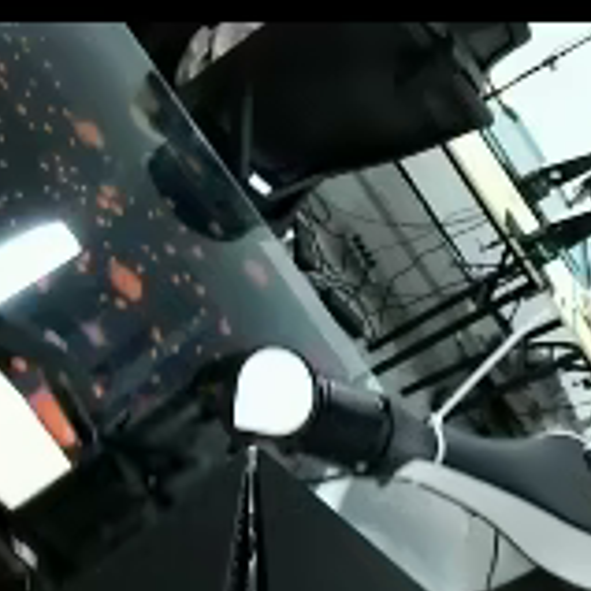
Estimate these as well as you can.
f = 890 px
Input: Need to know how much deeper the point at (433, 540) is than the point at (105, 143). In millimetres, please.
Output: 215mm
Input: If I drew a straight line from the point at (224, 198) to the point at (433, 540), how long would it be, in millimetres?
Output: 550mm
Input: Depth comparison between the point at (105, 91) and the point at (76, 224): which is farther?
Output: the point at (105, 91)
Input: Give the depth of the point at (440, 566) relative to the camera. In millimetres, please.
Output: 1209mm
